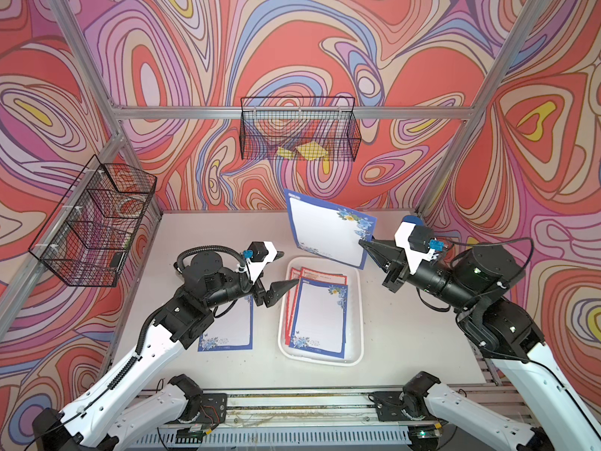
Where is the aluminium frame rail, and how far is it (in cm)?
(119, 112), 89.0 cm
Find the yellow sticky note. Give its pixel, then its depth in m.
(310, 150), 0.926 m
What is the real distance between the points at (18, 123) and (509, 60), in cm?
126.1
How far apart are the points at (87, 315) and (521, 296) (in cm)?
123.1
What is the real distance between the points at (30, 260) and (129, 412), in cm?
39.2
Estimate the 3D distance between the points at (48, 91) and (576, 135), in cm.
123.9
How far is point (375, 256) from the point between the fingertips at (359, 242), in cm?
3.9
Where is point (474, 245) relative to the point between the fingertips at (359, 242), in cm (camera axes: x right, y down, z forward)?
13.1, 0.3, -12.9
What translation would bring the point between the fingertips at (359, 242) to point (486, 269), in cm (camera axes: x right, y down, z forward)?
12.9, 3.5, -15.4
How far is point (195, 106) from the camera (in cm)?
91.1
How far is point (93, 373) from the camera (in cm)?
83.2
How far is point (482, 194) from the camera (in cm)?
89.3
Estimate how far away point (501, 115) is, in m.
0.822
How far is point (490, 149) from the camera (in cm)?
85.5
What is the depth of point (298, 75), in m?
0.860
